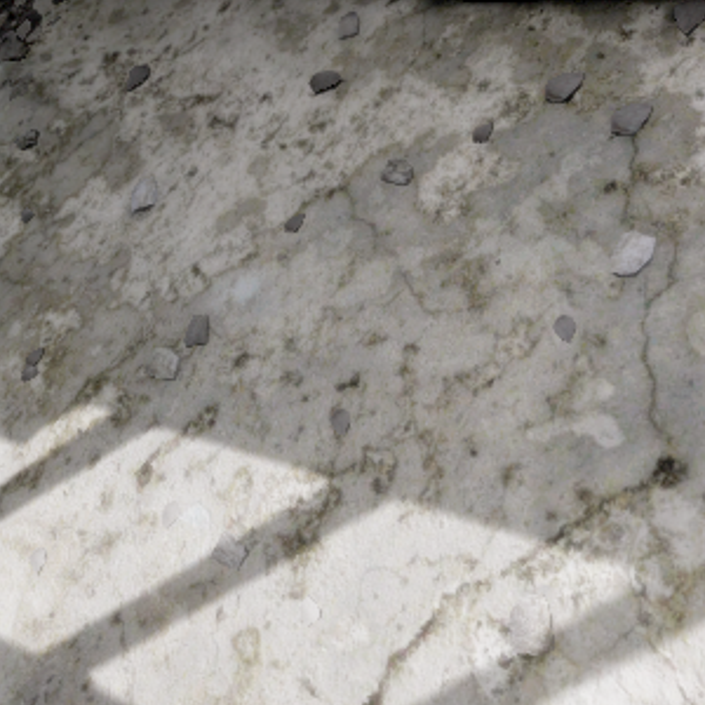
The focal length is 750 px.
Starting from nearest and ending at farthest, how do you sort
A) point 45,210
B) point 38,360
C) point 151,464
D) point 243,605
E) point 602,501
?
point 602,501, point 243,605, point 151,464, point 38,360, point 45,210

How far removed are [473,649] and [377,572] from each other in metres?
0.48

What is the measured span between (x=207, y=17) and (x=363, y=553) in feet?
11.4

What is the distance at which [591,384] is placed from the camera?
276 cm

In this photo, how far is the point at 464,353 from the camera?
10.1 feet

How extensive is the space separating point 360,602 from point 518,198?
1799 millimetres

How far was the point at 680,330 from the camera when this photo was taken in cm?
267

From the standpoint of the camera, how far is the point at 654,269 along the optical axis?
2.80 metres

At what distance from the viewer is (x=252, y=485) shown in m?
3.32

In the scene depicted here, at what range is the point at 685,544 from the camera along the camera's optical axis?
240cm

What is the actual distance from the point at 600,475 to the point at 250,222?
2.21 meters

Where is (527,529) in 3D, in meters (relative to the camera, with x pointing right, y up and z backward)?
(0.65, -0.65, -2.68)

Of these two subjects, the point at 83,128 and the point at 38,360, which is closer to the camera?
the point at 38,360

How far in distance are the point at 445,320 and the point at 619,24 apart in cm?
162

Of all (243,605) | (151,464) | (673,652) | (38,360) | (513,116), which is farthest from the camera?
(38,360)

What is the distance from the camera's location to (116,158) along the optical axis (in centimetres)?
464

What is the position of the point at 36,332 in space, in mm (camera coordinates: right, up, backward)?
(-1651, 109, -4360)

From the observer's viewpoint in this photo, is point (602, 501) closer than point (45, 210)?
Yes

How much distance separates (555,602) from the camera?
99.9 inches

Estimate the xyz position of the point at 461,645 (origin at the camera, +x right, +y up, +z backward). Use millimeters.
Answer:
(403, -1037, -2643)

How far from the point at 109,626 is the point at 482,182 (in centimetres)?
251

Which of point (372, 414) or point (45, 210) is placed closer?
point (372, 414)

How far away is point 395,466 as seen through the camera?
3.03 metres
